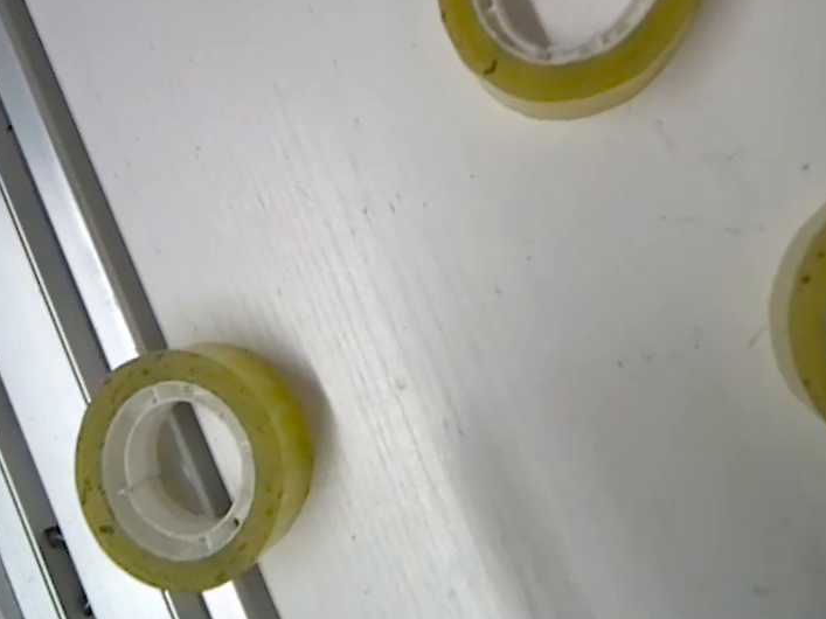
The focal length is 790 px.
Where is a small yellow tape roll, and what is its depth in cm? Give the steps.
Position in the image: (179, 548)
Endpoints: (77, 488), (311, 449)
Size in the image = sqrt((311 - 77)^2 + (488 - 449)^2) = 237 px
Actual size: about 5.1 cm
Depth = focal length * actual size / size in the image = 790 * 5.1 / 237 = 17.0 cm
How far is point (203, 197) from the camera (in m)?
0.180
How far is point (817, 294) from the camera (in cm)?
13.0
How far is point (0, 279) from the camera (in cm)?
19.5
